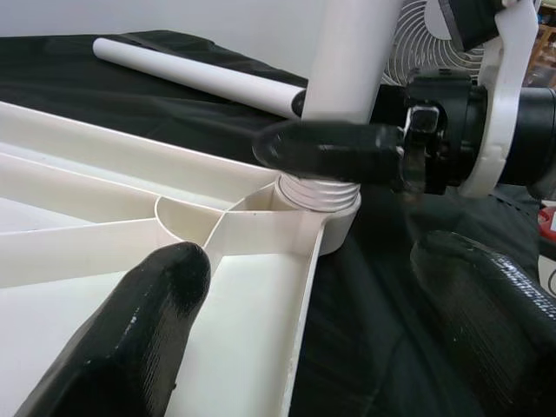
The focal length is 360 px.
Find the real distance, not the image one, between the spot at pixel [34, 189] and the spot at pixel [99, 288]. Give it in inches. Number only. 2.9
the camera and the spot at pixel [519, 149] more than 10 inches apart? no
For this image, determine the depth of the spot at pixel [97, 182]. Give it in inches. Number only. 7.2
Looking from the camera, how much further away is the spot at pixel [34, 189] than the spot at pixel [214, 385]? Give it in inches. Number only. 2.0
Quick sanity check: the spot at pixel [99, 288] more than 4 inches out from the camera? yes
Depth reading at the spot at pixel [541, 171]? Give it in inches. Number only. 5.9
How far from the camera would you say the spot at pixel [497, 76] is? Give it in inches. Number only. 5.5
